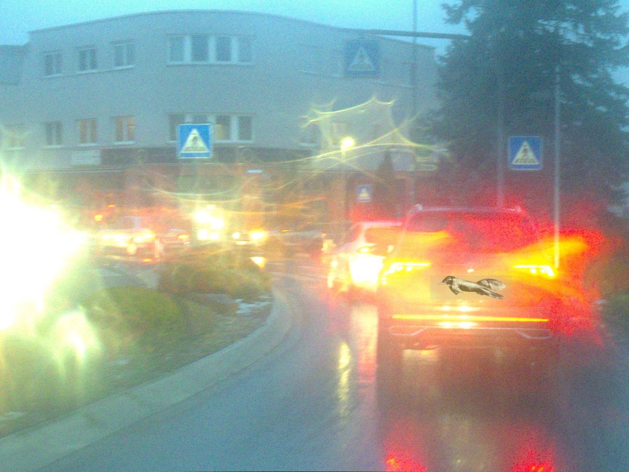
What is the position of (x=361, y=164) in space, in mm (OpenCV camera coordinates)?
(2403, -3601, 68337)

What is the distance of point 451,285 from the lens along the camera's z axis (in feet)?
41.0

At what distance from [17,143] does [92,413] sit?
63027 millimetres

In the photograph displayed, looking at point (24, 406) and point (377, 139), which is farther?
point (377, 139)

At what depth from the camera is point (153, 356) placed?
11.1 meters

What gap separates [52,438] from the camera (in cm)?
837

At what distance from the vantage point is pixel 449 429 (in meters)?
12.4

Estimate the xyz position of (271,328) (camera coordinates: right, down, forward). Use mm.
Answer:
(-530, 1114, 16403)

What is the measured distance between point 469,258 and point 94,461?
4.94 meters

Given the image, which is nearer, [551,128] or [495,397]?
[495,397]

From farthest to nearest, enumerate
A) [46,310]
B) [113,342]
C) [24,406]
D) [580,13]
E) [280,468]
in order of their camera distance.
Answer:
[580,13], [46,310], [113,342], [24,406], [280,468]

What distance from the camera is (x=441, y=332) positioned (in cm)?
1243

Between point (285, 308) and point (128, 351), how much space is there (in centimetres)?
966

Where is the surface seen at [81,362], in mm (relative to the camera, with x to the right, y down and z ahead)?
(-1810, 976, 10453)

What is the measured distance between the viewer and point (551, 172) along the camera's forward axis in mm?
30353

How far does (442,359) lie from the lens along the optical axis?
40.7ft

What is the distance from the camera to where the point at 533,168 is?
30.4m

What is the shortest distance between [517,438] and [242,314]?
5975 mm

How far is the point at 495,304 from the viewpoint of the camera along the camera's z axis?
1245cm

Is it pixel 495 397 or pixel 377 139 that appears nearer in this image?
pixel 495 397

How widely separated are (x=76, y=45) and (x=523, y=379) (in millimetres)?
56271

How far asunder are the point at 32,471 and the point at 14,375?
158 centimetres

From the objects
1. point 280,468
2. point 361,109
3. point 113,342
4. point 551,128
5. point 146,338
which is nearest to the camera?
point 280,468
